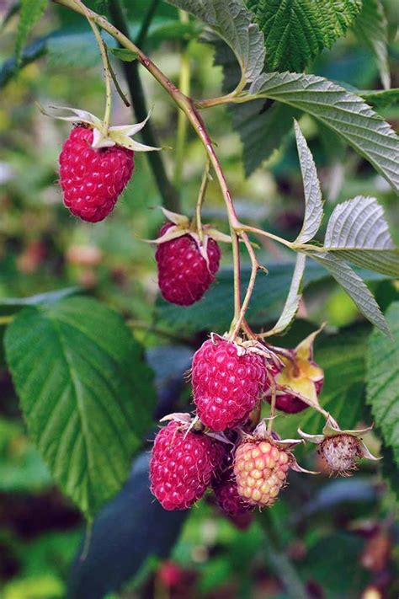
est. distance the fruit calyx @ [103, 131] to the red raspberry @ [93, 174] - 1.1 cm.
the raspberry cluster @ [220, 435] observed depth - 29.4 cm.
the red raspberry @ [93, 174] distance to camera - 29.4 cm.
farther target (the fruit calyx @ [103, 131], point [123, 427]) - Point [123, 427].
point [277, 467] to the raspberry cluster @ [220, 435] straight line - 2.2 cm.
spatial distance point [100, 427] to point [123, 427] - 0.8 cm.
